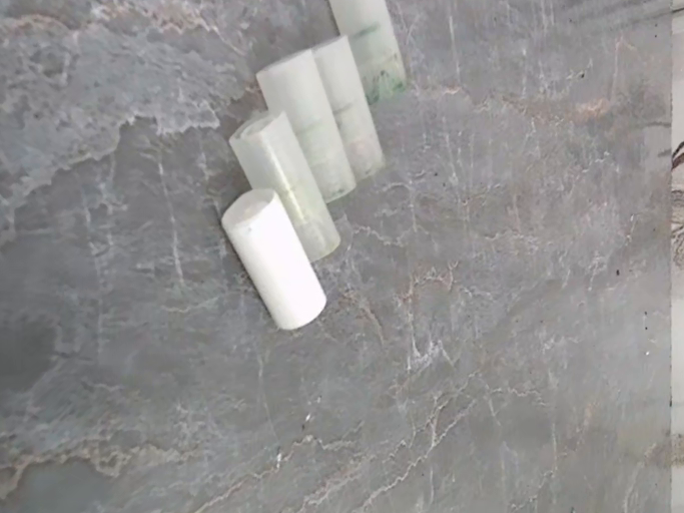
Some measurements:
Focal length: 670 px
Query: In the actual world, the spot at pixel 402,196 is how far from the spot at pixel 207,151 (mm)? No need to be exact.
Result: About 93 mm apart.
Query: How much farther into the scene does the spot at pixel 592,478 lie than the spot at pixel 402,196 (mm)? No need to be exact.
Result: Looks like 165 mm.
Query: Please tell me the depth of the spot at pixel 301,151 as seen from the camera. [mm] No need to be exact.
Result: Close to 180 mm.
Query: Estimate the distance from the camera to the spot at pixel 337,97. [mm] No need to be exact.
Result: Its depth is about 193 mm.
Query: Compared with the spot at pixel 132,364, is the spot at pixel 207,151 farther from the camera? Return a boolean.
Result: True
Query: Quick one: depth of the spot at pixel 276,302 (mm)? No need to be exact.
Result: Approximately 169 mm.
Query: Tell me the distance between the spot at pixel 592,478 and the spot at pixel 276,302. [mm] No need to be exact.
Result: ~314 mm
